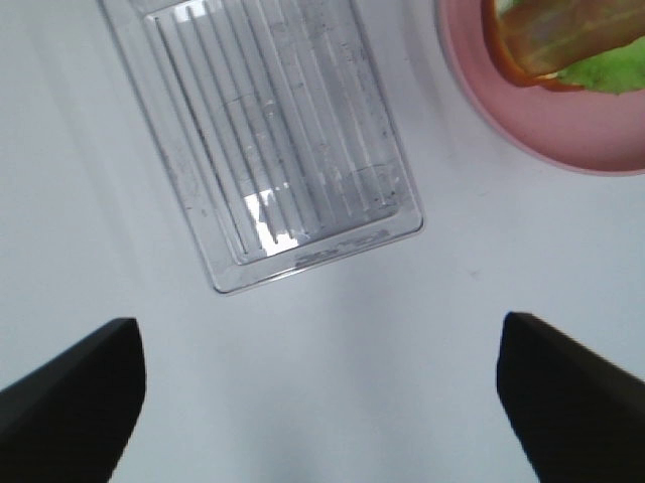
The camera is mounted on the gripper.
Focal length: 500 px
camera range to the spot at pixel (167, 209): 334 mm
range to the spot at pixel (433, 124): 327 mm
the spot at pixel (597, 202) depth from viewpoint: 332 mm
